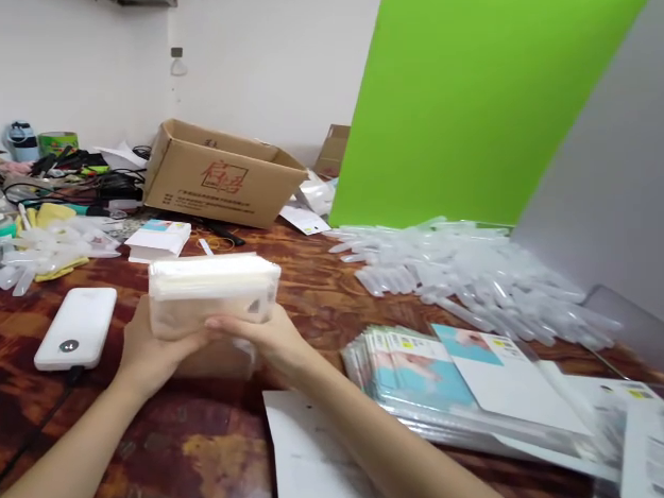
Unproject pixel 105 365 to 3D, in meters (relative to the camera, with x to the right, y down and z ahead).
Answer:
(-0.253, 0.187, 0.354)

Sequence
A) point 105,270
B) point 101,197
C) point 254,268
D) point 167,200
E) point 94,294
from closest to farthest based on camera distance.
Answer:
point 254,268 → point 94,294 → point 105,270 → point 167,200 → point 101,197

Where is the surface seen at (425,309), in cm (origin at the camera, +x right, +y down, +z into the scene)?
(12.9, 11.8, 63.7)

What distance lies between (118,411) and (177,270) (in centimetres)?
16.5

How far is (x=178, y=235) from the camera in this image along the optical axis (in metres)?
0.614

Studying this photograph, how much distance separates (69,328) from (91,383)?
0.272 ft

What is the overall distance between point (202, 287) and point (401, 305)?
39.5cm

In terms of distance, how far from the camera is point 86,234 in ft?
1.710

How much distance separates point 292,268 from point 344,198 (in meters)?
0.272

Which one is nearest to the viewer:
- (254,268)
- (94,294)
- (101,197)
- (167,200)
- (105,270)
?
(254,268)

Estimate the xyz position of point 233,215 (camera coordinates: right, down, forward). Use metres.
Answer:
(-0.203, -0.092, 0.717)

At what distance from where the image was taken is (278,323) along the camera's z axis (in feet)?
1.213

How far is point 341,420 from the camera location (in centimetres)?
33.5

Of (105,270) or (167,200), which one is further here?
(167,200)

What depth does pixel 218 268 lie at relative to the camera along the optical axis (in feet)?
1.025

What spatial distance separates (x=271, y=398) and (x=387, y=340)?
166 mm

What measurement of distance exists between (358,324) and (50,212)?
614 millimetres

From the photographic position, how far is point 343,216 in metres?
0.846

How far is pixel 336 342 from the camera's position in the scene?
505 mm

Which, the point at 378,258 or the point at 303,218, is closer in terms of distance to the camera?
the point at 378,258

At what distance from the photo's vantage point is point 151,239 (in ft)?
1.847

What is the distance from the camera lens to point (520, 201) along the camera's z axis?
0.829 metres

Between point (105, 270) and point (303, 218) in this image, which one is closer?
point (105, 270)
